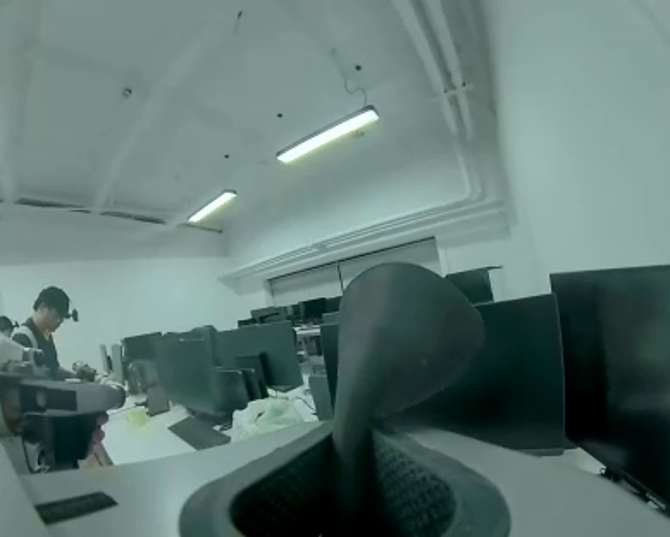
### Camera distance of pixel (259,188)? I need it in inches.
171.2 in

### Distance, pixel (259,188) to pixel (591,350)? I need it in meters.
4.637 m

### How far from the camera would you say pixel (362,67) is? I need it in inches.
89.2 in

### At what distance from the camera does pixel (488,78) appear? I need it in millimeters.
1924 mm

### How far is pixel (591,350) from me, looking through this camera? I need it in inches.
13.8 in

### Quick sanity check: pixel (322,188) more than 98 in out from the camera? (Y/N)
Y

